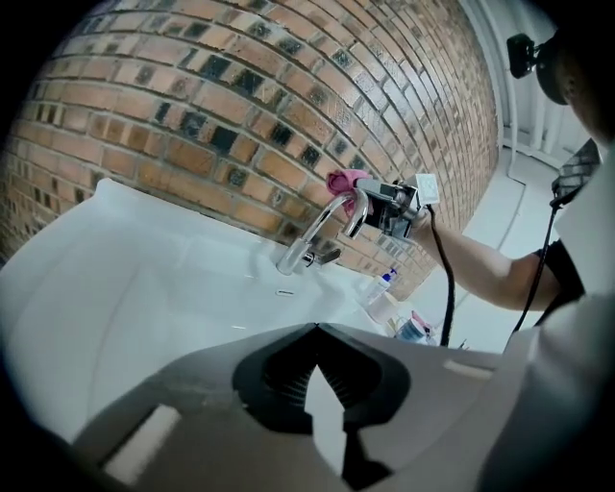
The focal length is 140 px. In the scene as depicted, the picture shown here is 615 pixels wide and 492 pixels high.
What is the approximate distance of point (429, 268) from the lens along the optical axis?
3.285 feet

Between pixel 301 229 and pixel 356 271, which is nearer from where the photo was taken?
pixel 301 229

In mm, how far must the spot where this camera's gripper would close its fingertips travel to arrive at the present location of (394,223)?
258

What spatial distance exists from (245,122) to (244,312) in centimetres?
39.4

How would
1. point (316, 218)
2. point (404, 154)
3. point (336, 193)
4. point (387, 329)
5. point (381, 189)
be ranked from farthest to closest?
point (387, 329) > point (404, 154) > point (316, 218) > point (336, 193) > point (381, 189)

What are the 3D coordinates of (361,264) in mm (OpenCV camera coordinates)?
(221, 70, 603)

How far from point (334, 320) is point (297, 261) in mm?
215

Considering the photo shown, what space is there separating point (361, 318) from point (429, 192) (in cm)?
42.0

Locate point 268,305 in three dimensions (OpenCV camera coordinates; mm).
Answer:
(-98, 133, 321)

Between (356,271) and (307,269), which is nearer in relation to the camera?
(307,269)

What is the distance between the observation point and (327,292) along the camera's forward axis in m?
0.441

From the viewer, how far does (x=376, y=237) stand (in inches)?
21.12

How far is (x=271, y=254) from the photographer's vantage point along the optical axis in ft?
1.231

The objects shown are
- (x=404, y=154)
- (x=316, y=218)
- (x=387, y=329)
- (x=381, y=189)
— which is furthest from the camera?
(x=387, y=329)

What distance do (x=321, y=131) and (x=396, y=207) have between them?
234mm

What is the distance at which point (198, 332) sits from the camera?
0.221 metres

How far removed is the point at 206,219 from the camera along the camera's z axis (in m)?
0.287

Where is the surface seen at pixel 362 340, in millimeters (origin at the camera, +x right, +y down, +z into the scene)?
(29, 52, 71)

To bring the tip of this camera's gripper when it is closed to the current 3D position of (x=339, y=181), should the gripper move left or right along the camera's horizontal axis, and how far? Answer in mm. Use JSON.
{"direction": "right", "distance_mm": 49}

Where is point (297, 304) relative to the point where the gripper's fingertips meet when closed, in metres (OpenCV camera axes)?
(-0.042, 0.091, 0.252)

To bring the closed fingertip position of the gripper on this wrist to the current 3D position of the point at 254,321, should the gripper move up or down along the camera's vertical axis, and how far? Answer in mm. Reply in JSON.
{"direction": "down", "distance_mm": 113}

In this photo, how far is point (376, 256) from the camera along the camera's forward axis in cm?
60.4

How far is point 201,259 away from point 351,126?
1.486 ft

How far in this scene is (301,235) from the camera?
0.338m

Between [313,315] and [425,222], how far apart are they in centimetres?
36.4

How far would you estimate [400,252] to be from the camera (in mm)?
665

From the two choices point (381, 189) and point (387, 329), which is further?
point (387, 329)
